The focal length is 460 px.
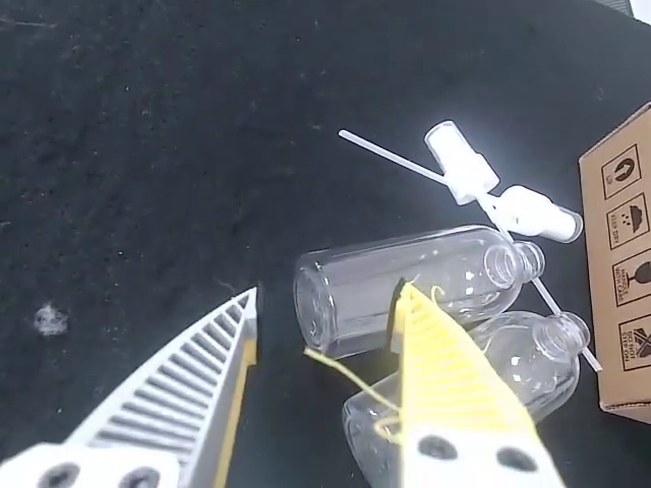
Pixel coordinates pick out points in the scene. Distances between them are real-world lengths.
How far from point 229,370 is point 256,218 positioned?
119 mm

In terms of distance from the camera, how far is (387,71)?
0.278 metres

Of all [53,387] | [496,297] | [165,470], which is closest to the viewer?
[165,470]

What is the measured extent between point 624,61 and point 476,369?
354 millimetres

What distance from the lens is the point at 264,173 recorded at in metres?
0.223

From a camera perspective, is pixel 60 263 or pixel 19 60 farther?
pixel 19 60

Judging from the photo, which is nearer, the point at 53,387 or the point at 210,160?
the point at 53,387

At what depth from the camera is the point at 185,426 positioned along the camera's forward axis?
82 millimetres

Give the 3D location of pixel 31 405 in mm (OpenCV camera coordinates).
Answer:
(-97, 58, 159)

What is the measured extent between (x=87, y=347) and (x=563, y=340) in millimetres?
187

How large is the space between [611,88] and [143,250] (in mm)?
332

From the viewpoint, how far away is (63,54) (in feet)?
0.732

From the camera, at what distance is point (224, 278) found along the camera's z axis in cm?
19.5

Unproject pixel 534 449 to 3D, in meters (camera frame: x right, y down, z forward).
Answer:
(0.037, 0.036, 0.078)

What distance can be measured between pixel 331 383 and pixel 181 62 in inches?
6.87

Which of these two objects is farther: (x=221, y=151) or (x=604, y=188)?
(x=604, y=188)

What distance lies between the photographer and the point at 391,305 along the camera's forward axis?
0.167 m

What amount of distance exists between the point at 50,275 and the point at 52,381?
0.040m

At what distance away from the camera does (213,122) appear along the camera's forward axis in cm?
22.8

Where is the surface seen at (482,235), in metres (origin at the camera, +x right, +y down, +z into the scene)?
(0.074, -0.001, 0.202)

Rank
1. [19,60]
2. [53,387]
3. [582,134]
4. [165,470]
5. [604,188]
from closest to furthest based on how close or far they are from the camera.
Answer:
[165,470]
[53,387]
[19,60]
[604,188]
[582,134]

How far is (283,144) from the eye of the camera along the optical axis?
0.765 ft

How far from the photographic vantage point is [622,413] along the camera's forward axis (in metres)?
0.210
